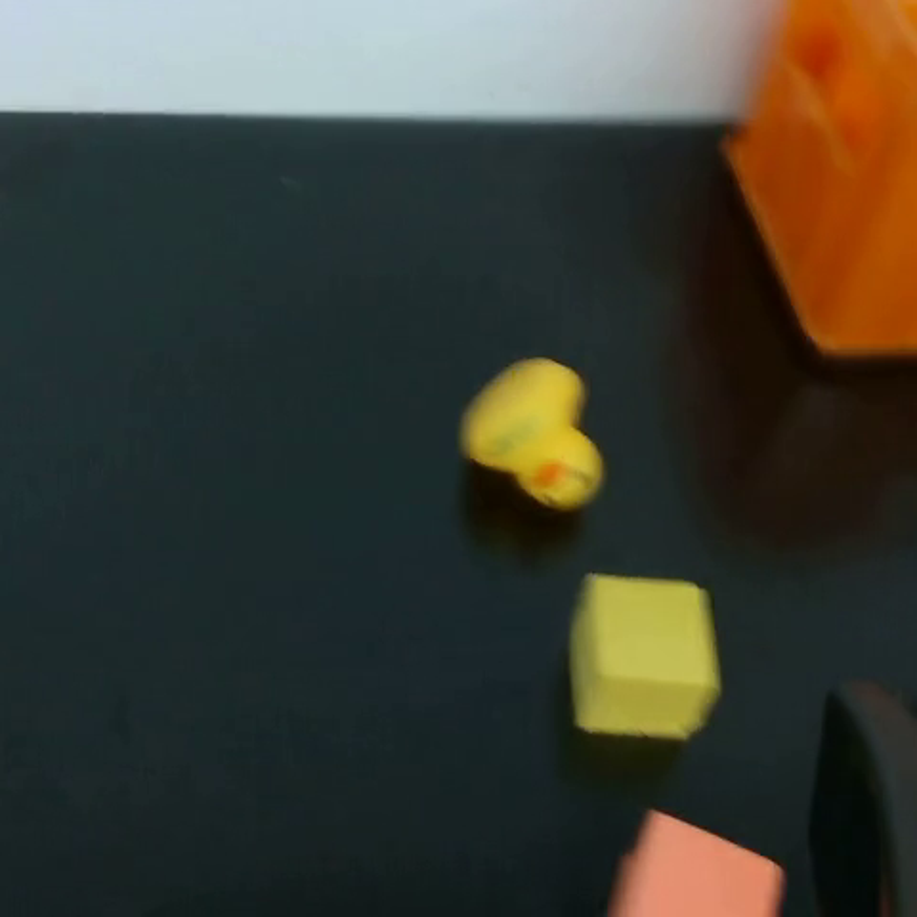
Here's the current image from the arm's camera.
To pick up the yellow cube, how wide is it across?
0.051 meters
distance the yellow cube located at (x=642, y=658) and the duck located at (x=530, y=436)
0.096 meters
